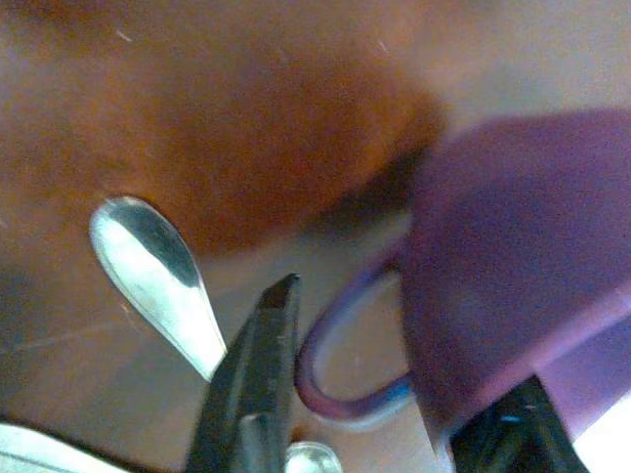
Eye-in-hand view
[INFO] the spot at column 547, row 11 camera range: 13 centimetres
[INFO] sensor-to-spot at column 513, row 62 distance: 13 centimetres
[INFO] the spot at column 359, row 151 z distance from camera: 12 centimetres
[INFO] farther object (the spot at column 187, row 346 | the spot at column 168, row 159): the spot at column 187, row 346
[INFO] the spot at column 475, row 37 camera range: 12 centimetres
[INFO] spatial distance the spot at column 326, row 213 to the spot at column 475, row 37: 7 centimetres
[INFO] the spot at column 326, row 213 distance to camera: 13 centimetres
